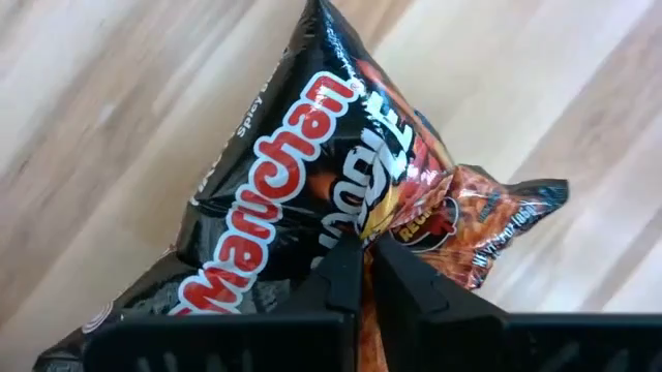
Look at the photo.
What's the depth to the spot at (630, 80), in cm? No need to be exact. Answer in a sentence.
Relative to the camera, the spot at (630, 80) sits at a depth of 15cm.

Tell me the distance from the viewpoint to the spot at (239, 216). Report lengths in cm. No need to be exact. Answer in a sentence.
The range from the camera to the spot at (239, 216) is 9cm.

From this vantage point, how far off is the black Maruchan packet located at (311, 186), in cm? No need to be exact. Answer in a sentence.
Along the camera's viewing axis, the black Maruchan packet located at (311, 186) is 9cm out.

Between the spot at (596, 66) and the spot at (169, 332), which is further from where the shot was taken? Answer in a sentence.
Of the pair the spot at (169, 332) and the spot at (596, 66), the one farther out is the spot at (596, 66).

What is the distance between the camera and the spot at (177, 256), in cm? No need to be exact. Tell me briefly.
The spot at (177, 256) appears at a camera distance of 10cm.

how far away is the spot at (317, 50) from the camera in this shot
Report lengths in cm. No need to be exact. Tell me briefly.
Measured from the camera, the spot at (317, 50) is 9cm away.

